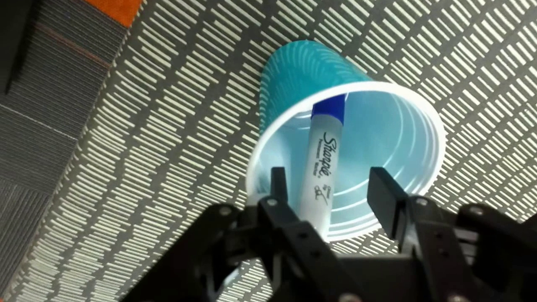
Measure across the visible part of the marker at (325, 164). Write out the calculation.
True span ≈ 1.7 cm
Edges: (306, 162), (336, 166)
Apparent span = √((336 − 306)² + (166 − 162)²) = 30 px
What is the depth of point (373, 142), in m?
0.192
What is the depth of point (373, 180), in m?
0.160
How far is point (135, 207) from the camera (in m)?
0.293
